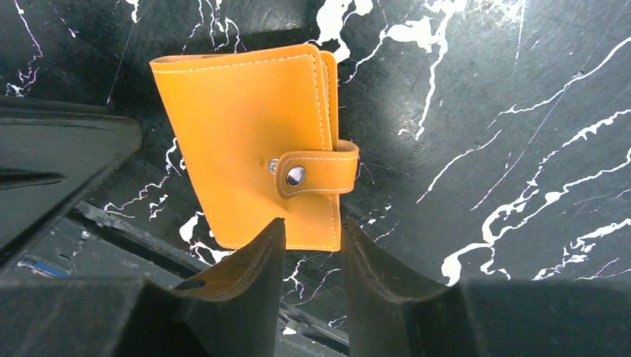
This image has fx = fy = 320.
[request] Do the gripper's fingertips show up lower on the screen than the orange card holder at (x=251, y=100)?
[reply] Yes.
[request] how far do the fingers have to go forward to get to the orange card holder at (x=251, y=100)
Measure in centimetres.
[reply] 2.8 cm.
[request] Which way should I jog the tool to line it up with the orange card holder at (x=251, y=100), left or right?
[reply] Left.
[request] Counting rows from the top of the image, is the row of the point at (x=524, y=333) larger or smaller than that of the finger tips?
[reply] Larger.
